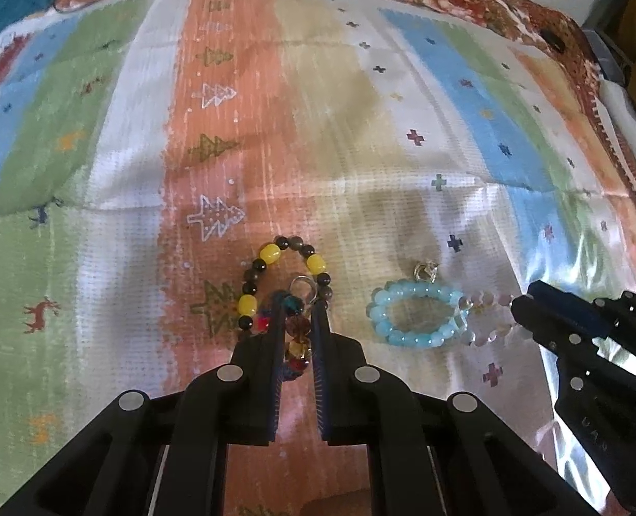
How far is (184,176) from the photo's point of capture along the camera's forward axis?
0.730 feet

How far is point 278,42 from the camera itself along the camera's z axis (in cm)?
31.0

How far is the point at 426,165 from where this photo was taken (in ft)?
0.896

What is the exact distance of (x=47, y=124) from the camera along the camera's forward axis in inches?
8.19

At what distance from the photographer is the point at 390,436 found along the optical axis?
0.200 ft

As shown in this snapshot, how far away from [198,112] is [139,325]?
0.189 metres

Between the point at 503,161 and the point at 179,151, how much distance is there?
0.342 meters

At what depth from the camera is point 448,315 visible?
0.227 m

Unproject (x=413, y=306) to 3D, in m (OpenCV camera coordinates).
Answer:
(0.070, 0.036, 0.225)

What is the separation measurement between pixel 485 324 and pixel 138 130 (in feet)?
1.100

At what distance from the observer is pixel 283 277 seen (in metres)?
0.215

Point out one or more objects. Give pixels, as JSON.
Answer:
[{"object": "yellow-and-brown bracelet", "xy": [278, 252]}, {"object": "pale clear-bead bracelet", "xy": [492, 308]}]

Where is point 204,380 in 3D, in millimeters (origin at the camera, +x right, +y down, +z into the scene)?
(-29, 33, 76)

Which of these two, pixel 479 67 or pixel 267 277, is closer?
pixel 267 277

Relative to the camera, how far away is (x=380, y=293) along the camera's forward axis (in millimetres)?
223

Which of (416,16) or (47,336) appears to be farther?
(416,16)

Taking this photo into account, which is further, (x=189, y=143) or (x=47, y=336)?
(x=189, y=143)

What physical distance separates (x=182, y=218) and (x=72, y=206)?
0.308 feet
